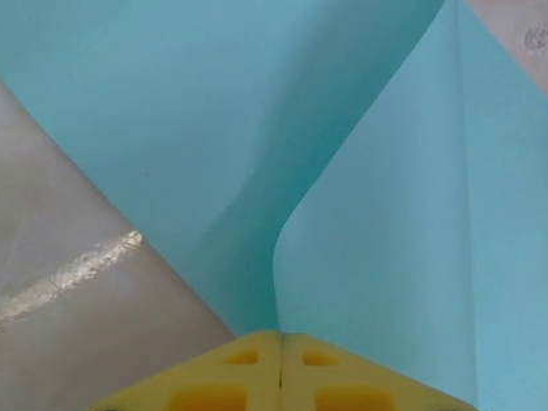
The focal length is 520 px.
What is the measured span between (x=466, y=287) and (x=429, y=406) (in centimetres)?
6.3

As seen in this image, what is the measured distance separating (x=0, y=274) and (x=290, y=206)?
2.49 inches

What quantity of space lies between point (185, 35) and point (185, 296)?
5.8cm

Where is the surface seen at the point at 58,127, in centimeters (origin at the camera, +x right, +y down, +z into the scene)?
(-4.6, -1.7, 10.9)

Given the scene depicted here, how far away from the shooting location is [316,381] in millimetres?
73

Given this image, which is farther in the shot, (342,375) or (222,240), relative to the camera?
(222,240)

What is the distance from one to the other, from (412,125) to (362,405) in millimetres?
67

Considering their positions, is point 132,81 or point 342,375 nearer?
point 342,375

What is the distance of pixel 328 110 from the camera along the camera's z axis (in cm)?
11.7

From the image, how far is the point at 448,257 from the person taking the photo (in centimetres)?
12.0

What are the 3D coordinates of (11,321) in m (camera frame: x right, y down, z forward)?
(-0.055, 0.024, 0.110)

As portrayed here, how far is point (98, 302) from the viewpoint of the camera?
0.368 feet

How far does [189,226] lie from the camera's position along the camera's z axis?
0.11 metres

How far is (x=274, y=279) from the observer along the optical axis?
0.11 meters

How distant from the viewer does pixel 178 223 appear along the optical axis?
113 mm

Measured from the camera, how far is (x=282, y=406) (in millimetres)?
67

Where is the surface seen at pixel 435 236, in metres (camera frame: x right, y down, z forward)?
(0.037, 0.007, 0.119)

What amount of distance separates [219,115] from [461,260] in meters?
0.07

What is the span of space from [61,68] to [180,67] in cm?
2.5

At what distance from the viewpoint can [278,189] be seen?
0.12m
